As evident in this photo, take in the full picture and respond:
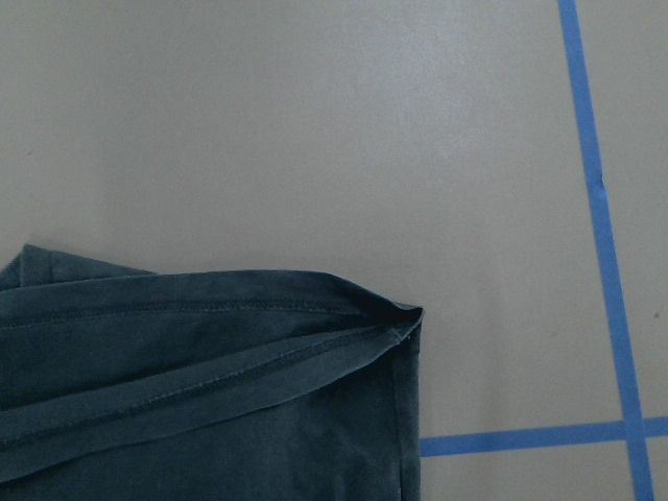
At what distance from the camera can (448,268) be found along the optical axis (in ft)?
0.878

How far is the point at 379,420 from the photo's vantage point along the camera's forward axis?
0.839 feet

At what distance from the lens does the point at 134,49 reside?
0.293 metres

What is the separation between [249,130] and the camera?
0.283m

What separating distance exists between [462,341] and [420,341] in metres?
0.023

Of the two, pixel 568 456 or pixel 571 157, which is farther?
pixel 571 157

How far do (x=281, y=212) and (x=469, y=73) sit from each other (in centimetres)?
13.6

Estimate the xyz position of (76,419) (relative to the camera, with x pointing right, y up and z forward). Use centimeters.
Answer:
(-13.7, -9.0, 25.5)

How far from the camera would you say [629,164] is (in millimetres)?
270

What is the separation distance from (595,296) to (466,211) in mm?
83

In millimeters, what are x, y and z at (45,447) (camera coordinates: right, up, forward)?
(-154, -105, 255)

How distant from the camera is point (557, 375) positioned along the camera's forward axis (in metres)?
0.257

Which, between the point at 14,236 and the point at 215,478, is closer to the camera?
the point at 215,478

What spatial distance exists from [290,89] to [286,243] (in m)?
0.092

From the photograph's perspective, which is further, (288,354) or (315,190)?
(315,190)

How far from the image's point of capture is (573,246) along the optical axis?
0.872 feet

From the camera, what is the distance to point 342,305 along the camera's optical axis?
26.1cm

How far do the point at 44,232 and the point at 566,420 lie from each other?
1.016 feet

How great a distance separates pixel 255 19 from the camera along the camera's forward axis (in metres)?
0.291

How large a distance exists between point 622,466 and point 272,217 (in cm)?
22.8

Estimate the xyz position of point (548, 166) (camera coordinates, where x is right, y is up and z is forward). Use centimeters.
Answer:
(12.0, 4.7, 27.3)
